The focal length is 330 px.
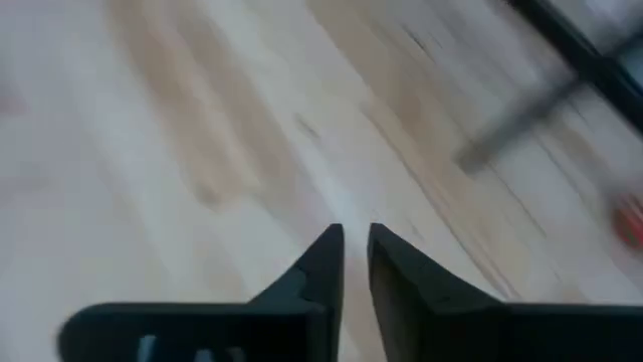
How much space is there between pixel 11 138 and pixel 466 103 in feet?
1.246

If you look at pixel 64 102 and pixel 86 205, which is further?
pixel 64 102

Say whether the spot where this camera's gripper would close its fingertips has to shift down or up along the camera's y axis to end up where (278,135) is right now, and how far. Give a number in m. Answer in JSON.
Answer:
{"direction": "up", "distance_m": 0.058}

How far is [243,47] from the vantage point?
30.5cm

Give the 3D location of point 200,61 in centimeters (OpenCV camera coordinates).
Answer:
(-11.3, -10.9, 29.2)

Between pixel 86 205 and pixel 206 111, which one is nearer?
pixel 86 205

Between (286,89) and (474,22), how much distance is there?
0.231m

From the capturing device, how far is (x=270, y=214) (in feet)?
0.801

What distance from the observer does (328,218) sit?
0.248m

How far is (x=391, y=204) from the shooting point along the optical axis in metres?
0.259

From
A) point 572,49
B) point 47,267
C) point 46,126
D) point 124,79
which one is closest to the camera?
point 47,267

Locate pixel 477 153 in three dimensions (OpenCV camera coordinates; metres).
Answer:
(0.135, -0.027, 0.289)

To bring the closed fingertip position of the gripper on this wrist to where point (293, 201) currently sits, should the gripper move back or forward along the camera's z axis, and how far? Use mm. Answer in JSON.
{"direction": "forward", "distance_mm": 141}

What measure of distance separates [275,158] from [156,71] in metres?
0.134

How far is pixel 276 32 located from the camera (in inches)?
12.50

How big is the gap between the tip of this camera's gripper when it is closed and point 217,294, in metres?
0.148

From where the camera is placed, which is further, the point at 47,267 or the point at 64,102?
the point at 64,102

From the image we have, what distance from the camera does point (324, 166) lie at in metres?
0.265

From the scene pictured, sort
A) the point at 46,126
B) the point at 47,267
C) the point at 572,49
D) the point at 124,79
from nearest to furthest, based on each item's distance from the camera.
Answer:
1. the point at 47,267
2. the point at 46,126
3. the point at 124,79
4. the point at 572,49

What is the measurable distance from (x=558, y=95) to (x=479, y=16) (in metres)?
0.122

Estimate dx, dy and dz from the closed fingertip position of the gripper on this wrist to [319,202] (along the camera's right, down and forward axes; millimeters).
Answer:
(-15, -4, 143)

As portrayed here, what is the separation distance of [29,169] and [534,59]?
47.1 cm

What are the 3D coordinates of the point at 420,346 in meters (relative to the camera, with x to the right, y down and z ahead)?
(0.019, 0.032, 0.064)

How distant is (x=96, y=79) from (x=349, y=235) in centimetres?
24.7

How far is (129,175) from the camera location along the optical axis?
24.2 centimetres

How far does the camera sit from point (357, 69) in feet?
1.018

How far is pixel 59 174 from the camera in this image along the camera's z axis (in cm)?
23.6
